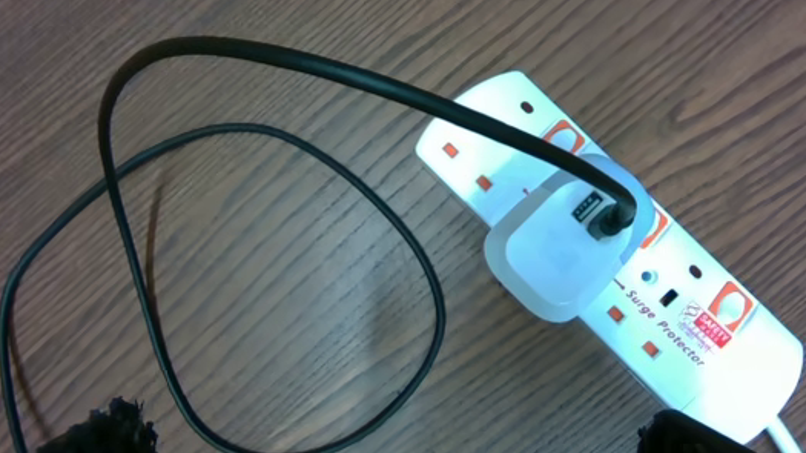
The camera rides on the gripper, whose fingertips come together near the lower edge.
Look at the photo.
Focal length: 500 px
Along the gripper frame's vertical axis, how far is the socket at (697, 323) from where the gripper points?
2.1 inches down
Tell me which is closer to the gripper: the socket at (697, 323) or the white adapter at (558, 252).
white adapter
